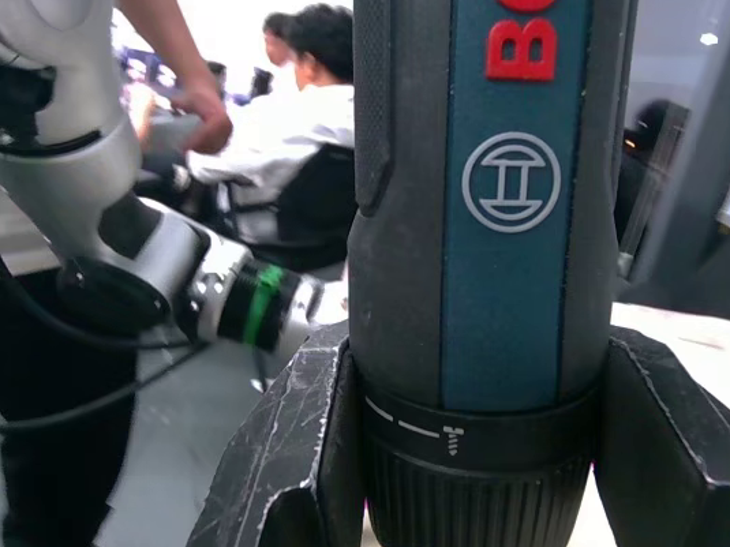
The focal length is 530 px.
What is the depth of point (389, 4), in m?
0.06
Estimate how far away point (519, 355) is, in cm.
7.0
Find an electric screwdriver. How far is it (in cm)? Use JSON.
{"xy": [490, 52], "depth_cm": 6.0}
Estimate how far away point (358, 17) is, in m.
0.07
